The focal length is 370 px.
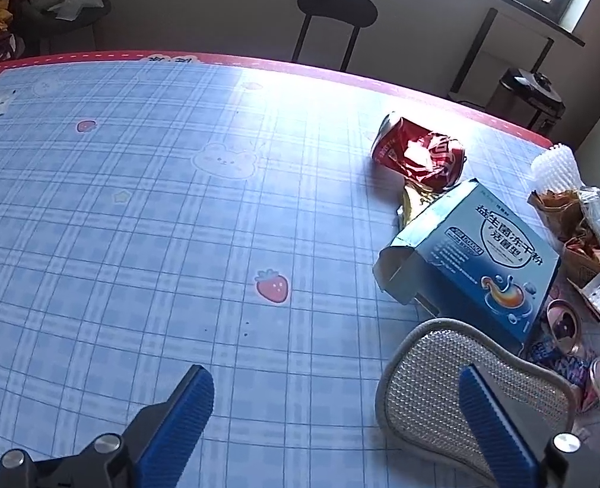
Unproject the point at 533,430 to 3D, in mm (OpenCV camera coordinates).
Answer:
(56, 45, 67)

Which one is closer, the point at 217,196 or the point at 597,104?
the point at 217,196

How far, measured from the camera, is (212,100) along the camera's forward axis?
429mm

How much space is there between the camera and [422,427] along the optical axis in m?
0.202

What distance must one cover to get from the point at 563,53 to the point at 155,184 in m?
1.763

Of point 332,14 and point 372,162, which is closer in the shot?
point 372,162

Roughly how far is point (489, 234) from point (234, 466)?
27.0 cm

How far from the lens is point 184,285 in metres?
0.264

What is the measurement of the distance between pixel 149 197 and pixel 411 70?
4.373 feet

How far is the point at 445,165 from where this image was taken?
1.155 feet

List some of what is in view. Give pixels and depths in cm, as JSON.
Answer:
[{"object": "desk", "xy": [101, 250], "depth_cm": 26.9}]

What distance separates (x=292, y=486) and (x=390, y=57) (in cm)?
143.4

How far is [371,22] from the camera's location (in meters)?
0.955

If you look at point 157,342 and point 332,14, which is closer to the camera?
point 157,342

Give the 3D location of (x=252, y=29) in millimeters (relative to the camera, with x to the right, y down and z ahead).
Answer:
(-185, -759, 1135)

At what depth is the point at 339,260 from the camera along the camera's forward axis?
30.3 centimetres

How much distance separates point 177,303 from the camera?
9.99 inches

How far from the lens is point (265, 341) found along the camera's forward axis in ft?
0.811
